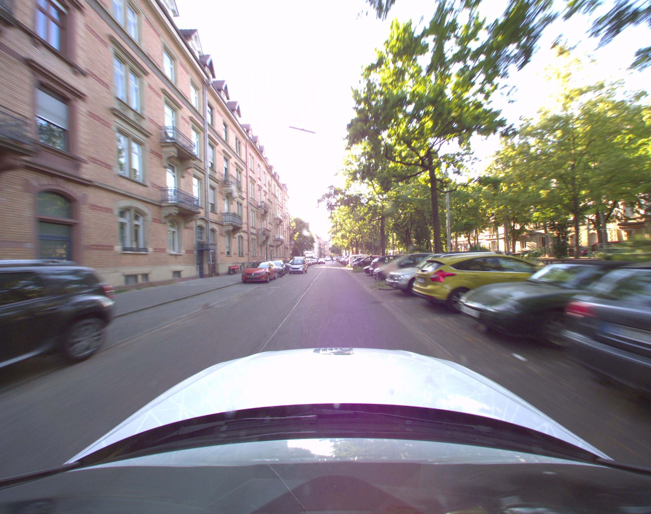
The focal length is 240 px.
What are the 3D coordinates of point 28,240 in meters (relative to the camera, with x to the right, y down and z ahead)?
(-9.83, -0.48, 7.94)

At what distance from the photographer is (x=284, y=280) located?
1751 cm

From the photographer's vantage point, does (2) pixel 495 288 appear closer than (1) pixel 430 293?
Yes

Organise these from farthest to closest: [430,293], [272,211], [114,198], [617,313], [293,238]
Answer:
[293,238] > [272,211] > [114,198] > [430,293] > [617,313]

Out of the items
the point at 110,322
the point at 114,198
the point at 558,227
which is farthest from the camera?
the point at 558,227

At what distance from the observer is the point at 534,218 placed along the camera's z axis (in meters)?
24.7

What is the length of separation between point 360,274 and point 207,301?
1314cm

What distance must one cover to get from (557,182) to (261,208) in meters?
30.3

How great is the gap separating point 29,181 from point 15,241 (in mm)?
2029

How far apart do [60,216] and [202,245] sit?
31.7 feet

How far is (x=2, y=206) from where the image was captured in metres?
7.35

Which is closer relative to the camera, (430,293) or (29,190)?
(430,293)

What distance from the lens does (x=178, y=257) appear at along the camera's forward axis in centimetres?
1579

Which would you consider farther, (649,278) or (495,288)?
(495,288)

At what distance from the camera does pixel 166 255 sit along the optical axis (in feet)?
48.1

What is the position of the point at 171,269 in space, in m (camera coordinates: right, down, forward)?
(-9.68, 0.86, 14.87)

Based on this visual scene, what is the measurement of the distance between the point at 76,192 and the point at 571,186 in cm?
2460

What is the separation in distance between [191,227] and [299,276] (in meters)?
9.00

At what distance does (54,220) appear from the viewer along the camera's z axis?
8.71m

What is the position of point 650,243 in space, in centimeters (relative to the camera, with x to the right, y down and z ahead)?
(1137, -42, 863)

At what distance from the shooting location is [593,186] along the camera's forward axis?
13.9 metres

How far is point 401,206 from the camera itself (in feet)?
63.3

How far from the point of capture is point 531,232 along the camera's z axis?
145ft
